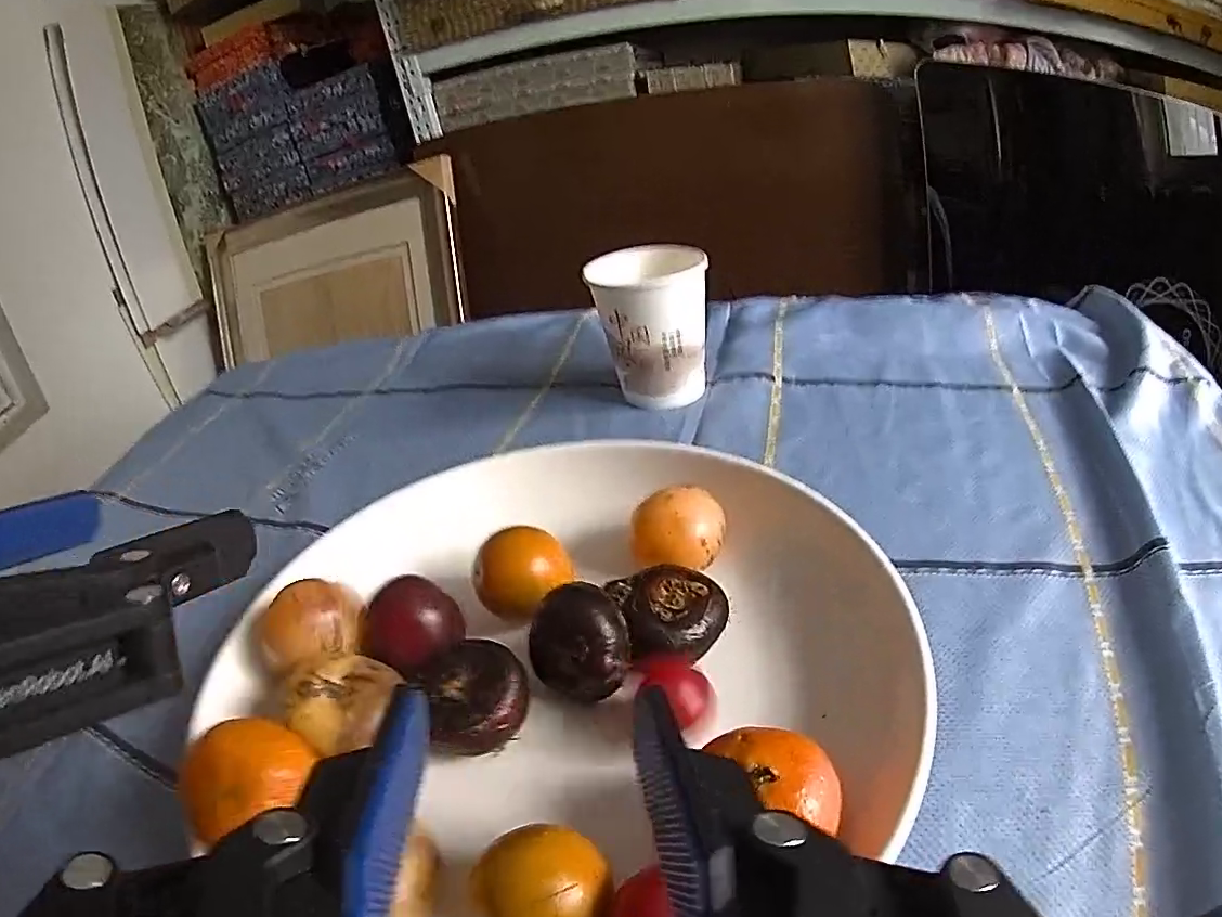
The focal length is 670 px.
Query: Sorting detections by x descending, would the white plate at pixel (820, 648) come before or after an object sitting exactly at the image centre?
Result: before
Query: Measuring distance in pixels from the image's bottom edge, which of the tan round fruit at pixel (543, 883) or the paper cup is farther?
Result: the paper cup
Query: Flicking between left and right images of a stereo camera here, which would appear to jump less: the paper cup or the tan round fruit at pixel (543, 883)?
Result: the paper cup
